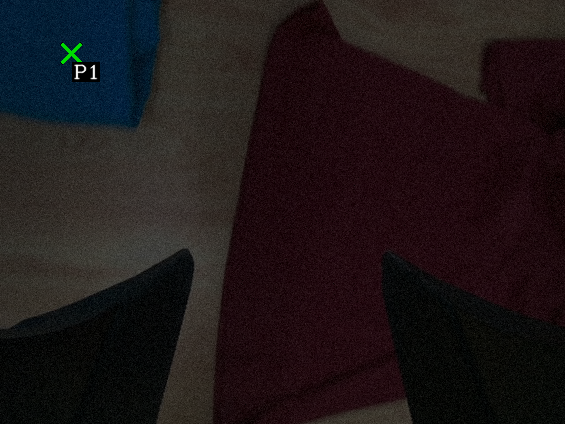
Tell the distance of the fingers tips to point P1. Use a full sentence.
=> The distance separating point P1 from the fingertips is 22.2 centimetres.
